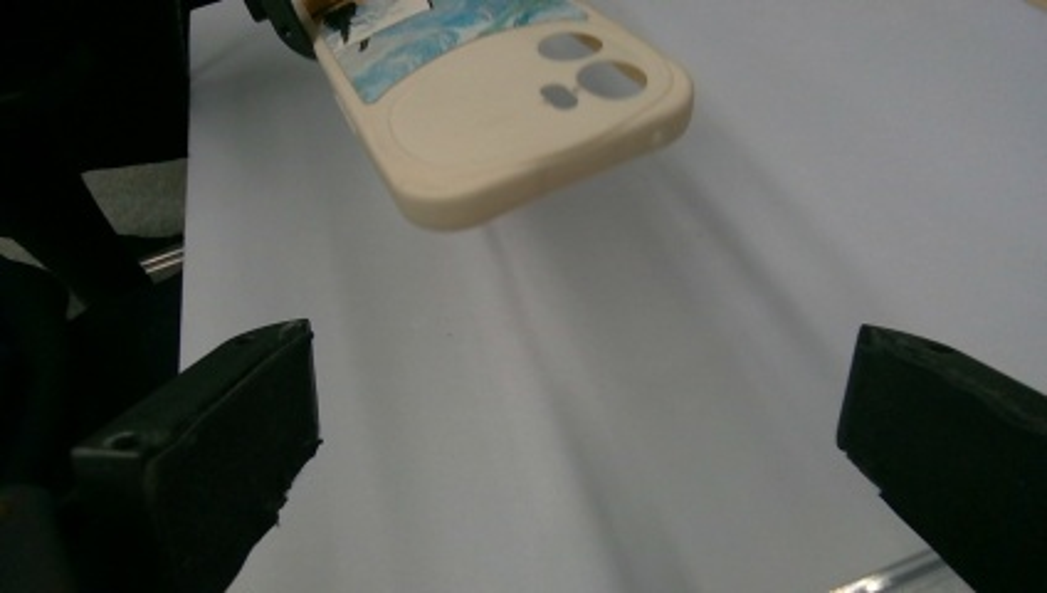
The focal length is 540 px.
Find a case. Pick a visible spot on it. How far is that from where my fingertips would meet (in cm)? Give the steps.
Where the fingertips would meet: pixel (564, 337), depth ~ 11.2 cm
Case: pixel (495, 105), depth ~ 13.5 cm
Forward = object depth - fingertip depth = 13.5 - 11.2 = 2.3 cm
Right of the fingertips ~ -1.6 cm
Down from the fingertips ~ -5.7 cm
Straight-line distance = sqrt(forward**2 + right**2 + down**2) = sqrt(2.3**2 + (-1.6)**2 + (-5.7)**2) = 6.4 cm
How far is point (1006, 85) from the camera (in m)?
0.263
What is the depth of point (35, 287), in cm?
31.0
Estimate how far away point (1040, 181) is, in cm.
23.4
